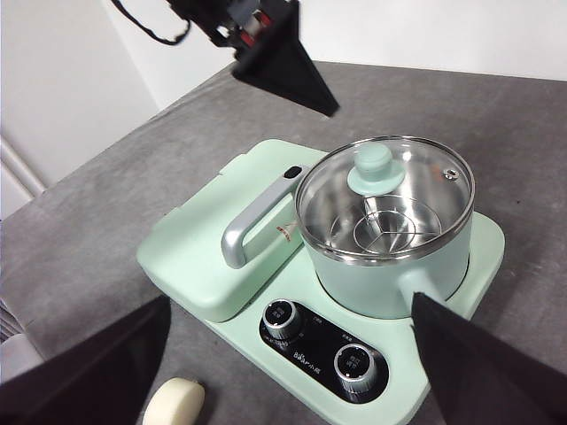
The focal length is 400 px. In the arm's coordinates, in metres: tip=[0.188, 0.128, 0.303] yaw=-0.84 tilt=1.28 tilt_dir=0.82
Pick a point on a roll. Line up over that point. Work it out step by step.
Roll: pixel (174, 402)
Going straight down, the gripper lands: below the image
Offset right in the image ≈ -0.183 m
Offset up in the image ≈ 0.103 m
Image right, in the arm's axes = (cos(yaw), sin(yaw)) = (cos(-0.84), sin(-0.84)) = (0.667, -0.745)
Image up, in the arm's axes = (-sin(yaw), cos(yaw)) = (0.745, 0.667)
Move = offset right × image right + offset up × image up = -0.183 × (0.667, -0.745) + 0.103 × (0.745, 0.667) = (-0.045, 0.205) m
New position = tip + move = (0.188, 0.128) + (-0.045, 0.205) = (0.143, 0.333) m
Distance to move = √((-0.045)² + 0.205²) = 0.210 m
Already lined up (within 0.02 m)? 0.210 ≥ 0.02, so no
